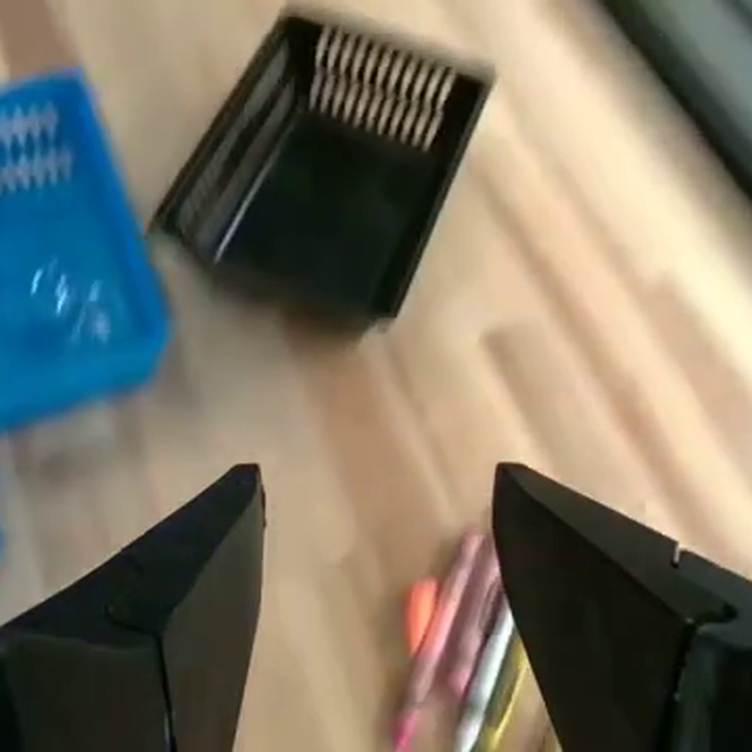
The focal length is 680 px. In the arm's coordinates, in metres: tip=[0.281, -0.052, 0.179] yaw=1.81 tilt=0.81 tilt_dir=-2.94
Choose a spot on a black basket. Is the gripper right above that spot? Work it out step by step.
Black basket: at (303, 199)
Where the gripper would land: (329, 618)
Error right in the image: about -0.014 m
Error up in the image: about 0.211 m
Image right, in the arm's axes = (cos(yaw), sin(yaw)) = (cos(1.81), sin(1.81)) = (-0.237, 0.972)
Image up, in the arm's axes = (-sin(yaw), cos(yaw)) = (-0.972, -0.237)
Move = error right * image right + error up * image up = -0.014 * (-0.237, 0.972) + 0.211 * (-0.972, -0.237) = (-0.202, -0.064) m
New position = tip + move = (0.281, -0.052) + (-0.202, -0.064) = (0.079, -0.116) m
Distance to move = sqrt((-0.202)^2 + (-0.064)^2) = 0.212 m
Lined up (within 0.02 m)? 0.212 >= 0.02, so no
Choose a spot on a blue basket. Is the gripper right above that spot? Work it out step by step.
Blue basket: at (3, 291)
Where the gripper would land: (329, 618)
Error right in the image: about -0.159 m
Error up in the image: about 0.148 m
Image right, in the arm's axes = (cos(yaw), sin(yaw)) = (cos(1.81), sin(1.81)) = (-0.237, 0.972)
Image up, in the arm's axes = (-sin(yaw), cos(yaw)) = (-0.972, -0.237)
Move = error right * image right + error up * image up = -0.159 * (-0.237, 0.972) + 0.148 * (-0.972, -0.237) = (-0.106, -0.190) m
New position = tip + move = (0.281, -0.052) + (-0.106, -0.190) = (0.175, -0.242) m
Distance to move = sqrt((-0.106)^2 + (-0.190)^2) = 0.218 m
Lined up (within 0.02 m)? 0.218 >= 0.02, so no
